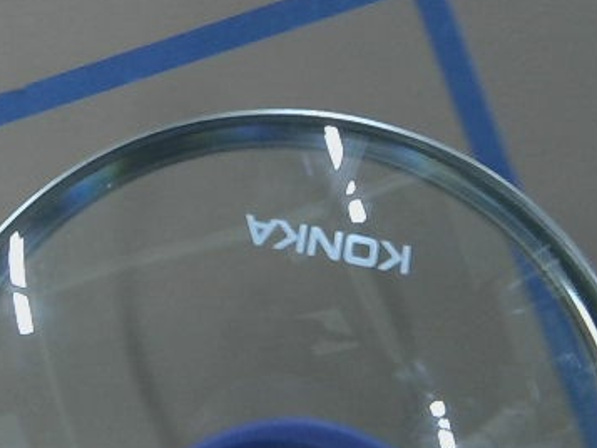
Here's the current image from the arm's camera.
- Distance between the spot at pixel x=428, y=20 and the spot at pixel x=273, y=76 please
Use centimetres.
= 5.2
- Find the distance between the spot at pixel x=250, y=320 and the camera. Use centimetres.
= 23.7
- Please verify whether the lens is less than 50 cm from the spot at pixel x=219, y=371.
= yes
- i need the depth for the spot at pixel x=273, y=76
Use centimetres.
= 24.3
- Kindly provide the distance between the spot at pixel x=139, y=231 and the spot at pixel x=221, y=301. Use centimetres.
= 3.3
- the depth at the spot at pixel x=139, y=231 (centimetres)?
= 23.2
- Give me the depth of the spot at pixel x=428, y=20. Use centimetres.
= 24.5
